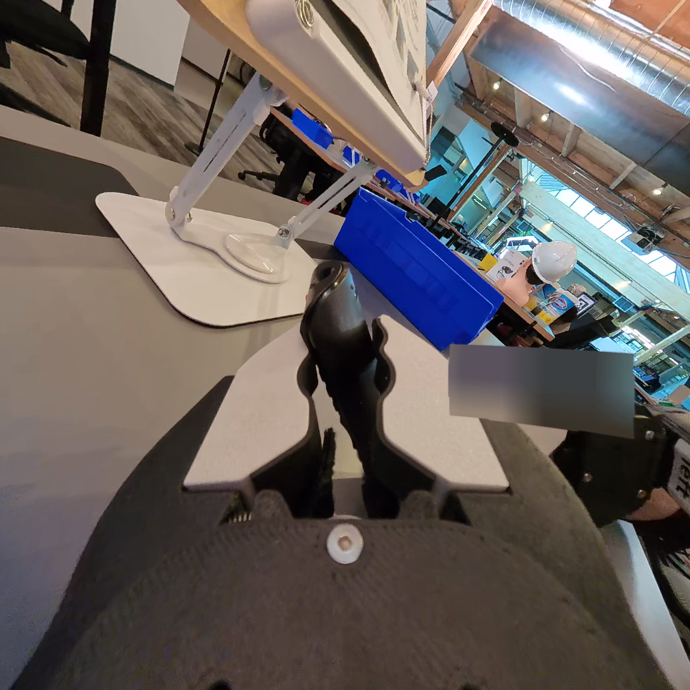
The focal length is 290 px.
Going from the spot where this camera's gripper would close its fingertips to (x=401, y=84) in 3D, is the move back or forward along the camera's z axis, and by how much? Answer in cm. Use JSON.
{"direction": "forward", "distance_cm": 13.0}

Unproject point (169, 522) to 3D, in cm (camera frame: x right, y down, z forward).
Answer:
(-3.4, 3.4, 5.6)

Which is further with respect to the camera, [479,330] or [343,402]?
[479,330]

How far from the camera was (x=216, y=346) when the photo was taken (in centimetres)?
20.6

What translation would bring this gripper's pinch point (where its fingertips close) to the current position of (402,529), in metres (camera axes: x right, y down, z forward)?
(0.009, 0.043, -0.092)

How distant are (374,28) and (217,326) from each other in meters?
0.25

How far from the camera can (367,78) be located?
0.18 metres

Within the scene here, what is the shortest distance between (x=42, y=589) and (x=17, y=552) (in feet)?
0.05

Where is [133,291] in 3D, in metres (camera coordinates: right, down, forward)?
(-0.145, -0.036, 0.198)

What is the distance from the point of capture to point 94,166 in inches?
10.69

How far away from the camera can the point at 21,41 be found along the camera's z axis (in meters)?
1.14

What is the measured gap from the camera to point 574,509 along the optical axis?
0.06 m

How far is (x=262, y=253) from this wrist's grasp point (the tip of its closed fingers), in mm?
216

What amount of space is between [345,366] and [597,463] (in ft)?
0.56

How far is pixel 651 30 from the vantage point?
272.6cm

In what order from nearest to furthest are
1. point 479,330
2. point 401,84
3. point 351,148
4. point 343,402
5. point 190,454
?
point 190,454
point 343,402
point 401,84
point 479,330
point 351,148

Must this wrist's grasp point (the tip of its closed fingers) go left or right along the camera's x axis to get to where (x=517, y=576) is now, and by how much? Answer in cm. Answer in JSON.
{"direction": "right", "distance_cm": 2.6}

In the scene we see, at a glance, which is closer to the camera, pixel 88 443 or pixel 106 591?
pixel 106 591

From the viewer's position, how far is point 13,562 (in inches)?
3.72

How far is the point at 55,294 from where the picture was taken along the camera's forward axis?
0.541 ft

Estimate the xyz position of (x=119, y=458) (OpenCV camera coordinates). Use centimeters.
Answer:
(-10.1, 5.1, 12.9)

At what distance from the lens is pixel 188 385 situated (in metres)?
0.17

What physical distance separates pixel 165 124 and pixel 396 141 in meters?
3.53

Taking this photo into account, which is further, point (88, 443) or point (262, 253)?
point (262, 253)

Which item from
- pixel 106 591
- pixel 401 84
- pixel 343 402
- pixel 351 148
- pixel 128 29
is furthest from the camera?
pixel 128 29

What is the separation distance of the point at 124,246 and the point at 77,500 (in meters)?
0.18

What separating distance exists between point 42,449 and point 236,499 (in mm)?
115
